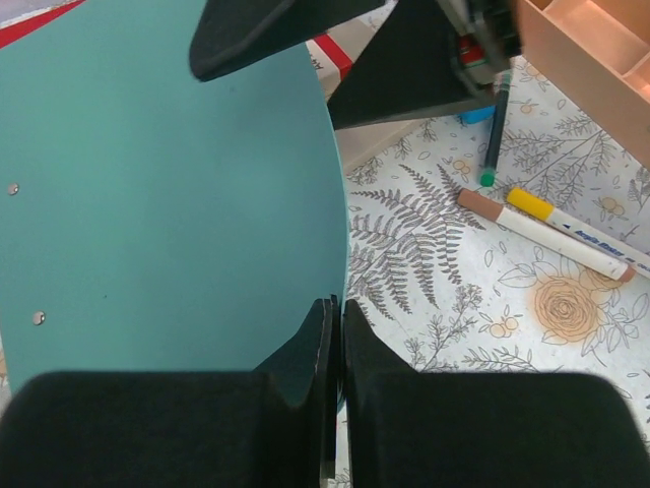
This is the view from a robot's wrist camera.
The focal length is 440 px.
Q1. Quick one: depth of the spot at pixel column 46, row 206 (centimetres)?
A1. 26.2 cm

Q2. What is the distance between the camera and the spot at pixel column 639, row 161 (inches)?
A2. 12.4 in

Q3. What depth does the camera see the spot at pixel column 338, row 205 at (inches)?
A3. 6.5 in

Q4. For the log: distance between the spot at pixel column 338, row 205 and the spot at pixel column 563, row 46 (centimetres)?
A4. 27.2 cm

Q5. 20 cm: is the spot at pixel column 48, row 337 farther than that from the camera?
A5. yes

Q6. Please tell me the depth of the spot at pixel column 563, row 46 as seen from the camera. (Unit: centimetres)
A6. 32.2 cm

